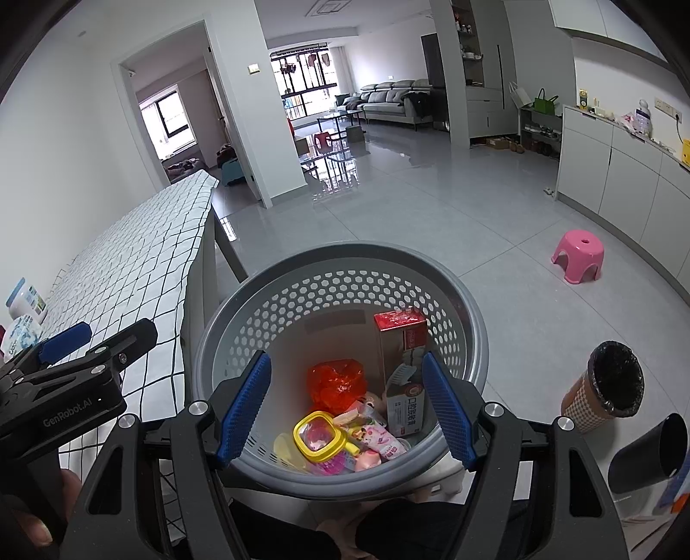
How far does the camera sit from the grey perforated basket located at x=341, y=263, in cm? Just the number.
31.8

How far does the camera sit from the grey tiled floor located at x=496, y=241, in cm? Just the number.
135.9

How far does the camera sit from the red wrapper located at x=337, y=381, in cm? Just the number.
33.7

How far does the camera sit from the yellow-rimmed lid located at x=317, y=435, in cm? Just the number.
32.8

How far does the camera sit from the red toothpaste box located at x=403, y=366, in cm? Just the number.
29.5

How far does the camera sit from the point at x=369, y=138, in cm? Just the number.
362.7

